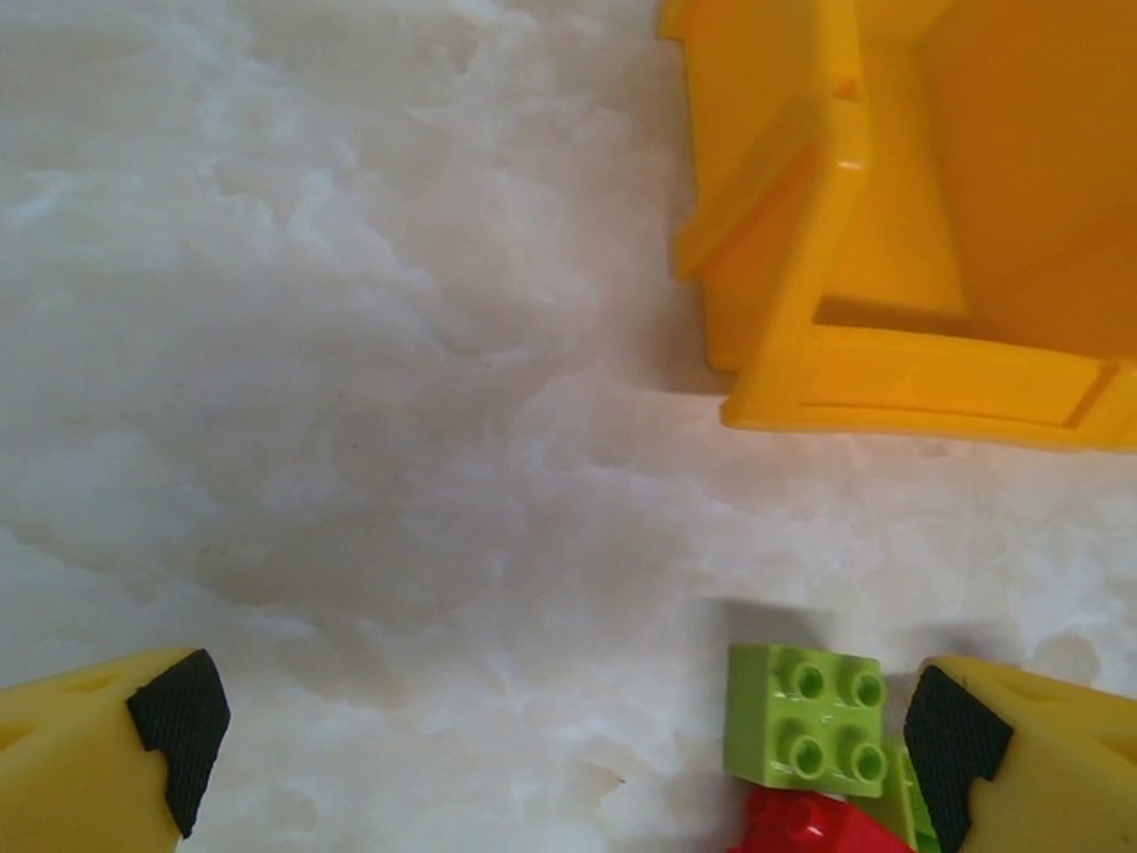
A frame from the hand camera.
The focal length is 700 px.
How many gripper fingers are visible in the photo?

Two gripper fingers are visible.

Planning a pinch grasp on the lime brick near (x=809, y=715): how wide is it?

37mm

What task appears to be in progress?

Probably placing toy bricks into a bin

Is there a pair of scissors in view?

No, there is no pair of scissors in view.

